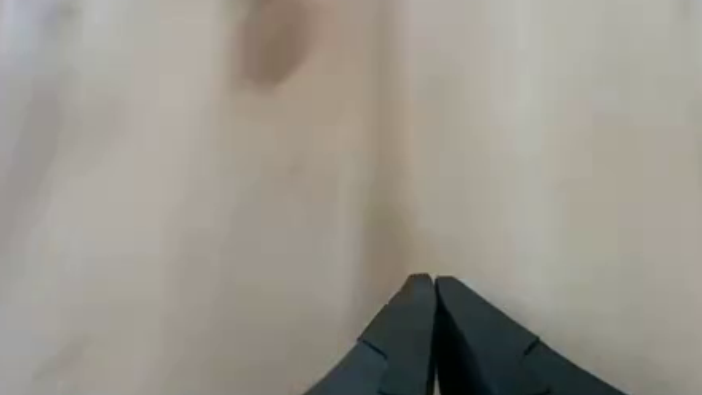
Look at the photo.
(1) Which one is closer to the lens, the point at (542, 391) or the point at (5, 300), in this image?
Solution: the point at (542, 391)
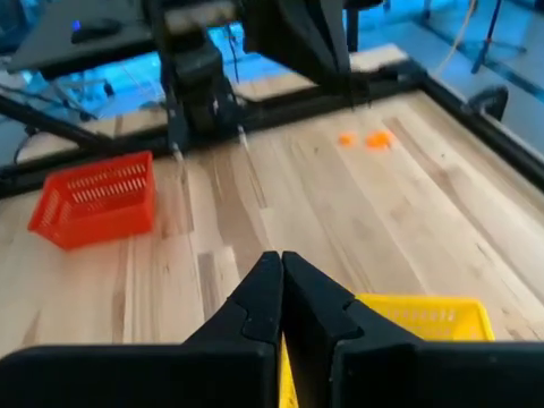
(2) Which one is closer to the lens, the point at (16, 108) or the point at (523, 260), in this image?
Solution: the point at (523, 260)
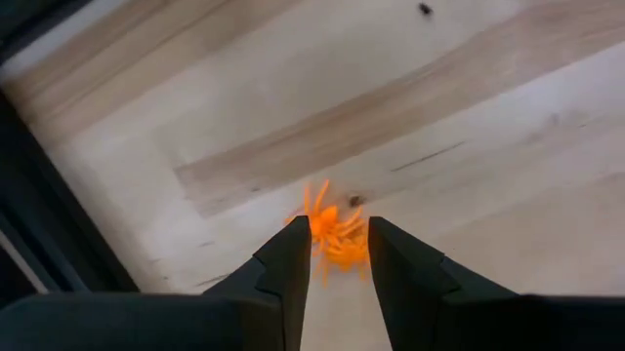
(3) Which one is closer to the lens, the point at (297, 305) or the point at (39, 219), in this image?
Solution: the point at (297, 305)
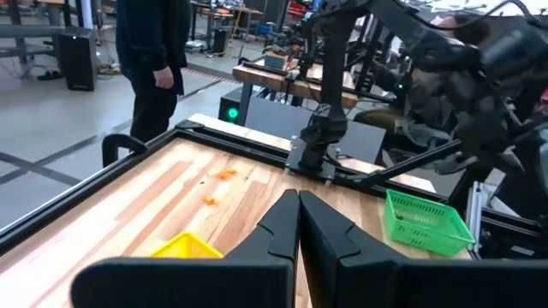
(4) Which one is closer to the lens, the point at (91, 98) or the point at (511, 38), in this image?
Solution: the point at (511, 38)
